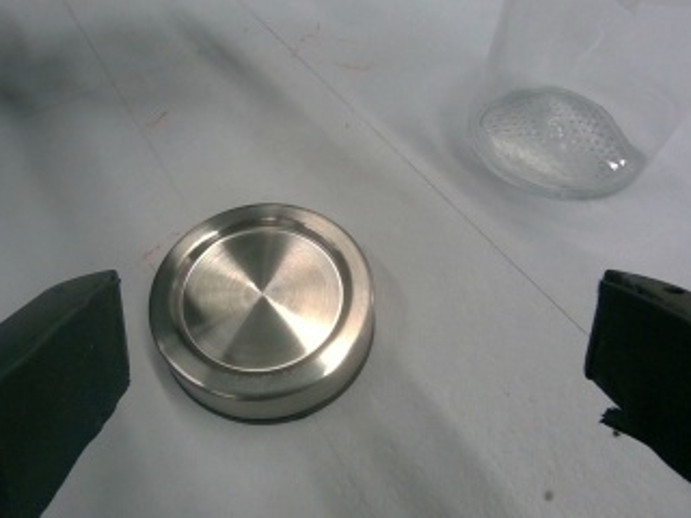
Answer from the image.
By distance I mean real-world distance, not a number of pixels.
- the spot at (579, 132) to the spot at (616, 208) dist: 3.5cm.
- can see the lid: 1.
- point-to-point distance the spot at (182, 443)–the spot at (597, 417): 12.7cm.
